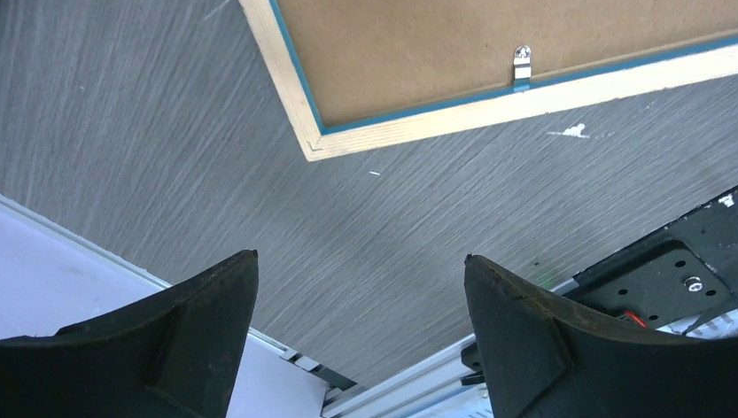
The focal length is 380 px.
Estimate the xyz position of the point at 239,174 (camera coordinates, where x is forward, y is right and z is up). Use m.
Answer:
(0.266, -0.090, 0.024)

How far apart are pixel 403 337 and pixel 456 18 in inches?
10.69

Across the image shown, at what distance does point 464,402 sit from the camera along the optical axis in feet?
1.33

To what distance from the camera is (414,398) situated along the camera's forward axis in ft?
1.36

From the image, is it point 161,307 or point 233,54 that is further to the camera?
point 233,54

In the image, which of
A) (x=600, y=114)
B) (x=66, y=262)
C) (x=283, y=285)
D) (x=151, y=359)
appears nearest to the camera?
(x=151, y=359)

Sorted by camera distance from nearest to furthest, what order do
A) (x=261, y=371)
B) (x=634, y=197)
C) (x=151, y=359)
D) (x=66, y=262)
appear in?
(x=151, y=359), (x=634, y=197), (x=66, y=262), (x=261, y=371)

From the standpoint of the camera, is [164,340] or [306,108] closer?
[164,340]

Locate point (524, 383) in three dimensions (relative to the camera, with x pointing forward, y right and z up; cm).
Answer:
(9.2, 3.8, -4.2)

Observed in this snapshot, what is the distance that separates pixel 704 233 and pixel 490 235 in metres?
0.14

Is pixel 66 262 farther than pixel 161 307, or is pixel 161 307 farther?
pixel 66 262

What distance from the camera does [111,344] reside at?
2.47 inches

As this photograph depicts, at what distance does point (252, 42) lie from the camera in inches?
8.30

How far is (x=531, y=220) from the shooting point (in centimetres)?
26.1

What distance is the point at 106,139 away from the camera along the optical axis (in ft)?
0.85

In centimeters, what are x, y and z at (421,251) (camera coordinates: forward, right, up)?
(28.9, 3.9, -3.2)

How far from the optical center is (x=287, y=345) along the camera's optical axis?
386mm

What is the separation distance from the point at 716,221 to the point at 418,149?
0.20 metres

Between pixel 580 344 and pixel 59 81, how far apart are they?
307 millimetres

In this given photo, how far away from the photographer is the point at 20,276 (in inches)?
13.80

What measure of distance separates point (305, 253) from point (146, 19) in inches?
7.26

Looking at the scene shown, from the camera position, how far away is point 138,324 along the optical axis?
0.243 ft

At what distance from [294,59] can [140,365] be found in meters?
0.17
